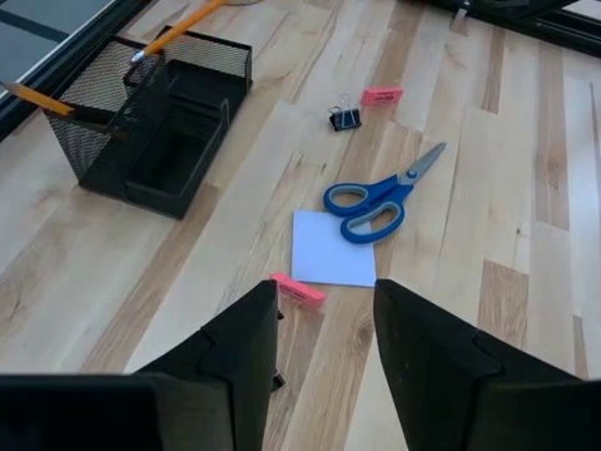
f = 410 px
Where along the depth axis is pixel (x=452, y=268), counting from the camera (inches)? That's 15.5 inches.
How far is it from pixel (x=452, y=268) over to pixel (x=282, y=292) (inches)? My estimate is 6.6 inches.
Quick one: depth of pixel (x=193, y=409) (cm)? Roughly 4.3 centimetres from the viewpoint.
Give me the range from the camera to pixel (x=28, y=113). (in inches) Its depth is about 16.2 inches.
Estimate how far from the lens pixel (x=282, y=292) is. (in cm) Close to 35.3 centimetres.
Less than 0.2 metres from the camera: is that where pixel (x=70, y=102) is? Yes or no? No
